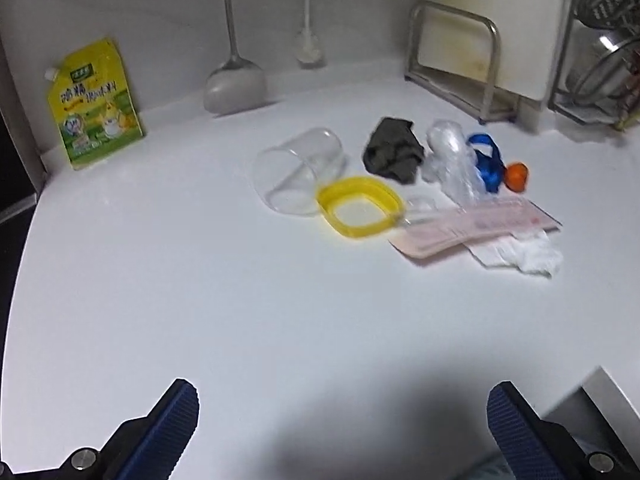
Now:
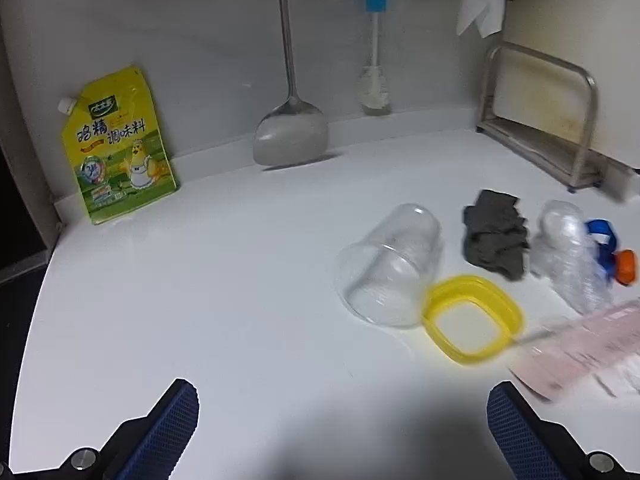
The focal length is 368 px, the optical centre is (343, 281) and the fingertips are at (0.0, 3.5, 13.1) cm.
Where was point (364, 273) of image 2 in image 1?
[282, 182]
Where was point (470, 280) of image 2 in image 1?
[362, 180]
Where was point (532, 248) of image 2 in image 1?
[424, 161]
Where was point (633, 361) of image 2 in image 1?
[507, 241]
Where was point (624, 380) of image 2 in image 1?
[496, 254]
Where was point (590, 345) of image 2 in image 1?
[460, 223]
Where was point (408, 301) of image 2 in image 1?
[312, 197]
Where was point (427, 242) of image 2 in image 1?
[331, 156]
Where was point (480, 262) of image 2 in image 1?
[376, 170]
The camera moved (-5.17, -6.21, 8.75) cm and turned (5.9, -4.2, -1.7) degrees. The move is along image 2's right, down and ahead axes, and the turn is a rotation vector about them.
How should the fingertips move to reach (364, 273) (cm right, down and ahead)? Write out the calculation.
Same point in image 1: (282, 182)
Lens distortion: too large to triangulate
Depth ≈ 29.1 cm
Right of the camera = (x - centre x) × depth / focal length = (364 - 343) × 29.1 / 368 = 1.7 cm
Down from the camera = (y - centre y) × depth / focal length = (273 - 281) × 29.1 / 368 = -0.6 cm
From the fingertips = (right, down, depth) - fingertips = (1.7, -0.6, 29.1) - (0.0, 3.5, 13.1) = (1.7, -4.1, 16.0) cm
Would the fingertips close on that exact spot? no
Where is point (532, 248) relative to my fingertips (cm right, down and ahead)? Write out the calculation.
Same point in image 1: (424, 161)
Lens distortion: too large to triangulate
Depth ≈ 30.7 cm
Right of the camera ≈ 17.5 cm
Down from the camera ≈ -3.0 cm
From the fingertips = (right, down, depth) - fingertips = (17.5, -3.0, 30.7) - (0.0, 3.5, 13.1) = (17.5, -6.5, 17.6) cm
Would the fingertips close on that exact spot? no
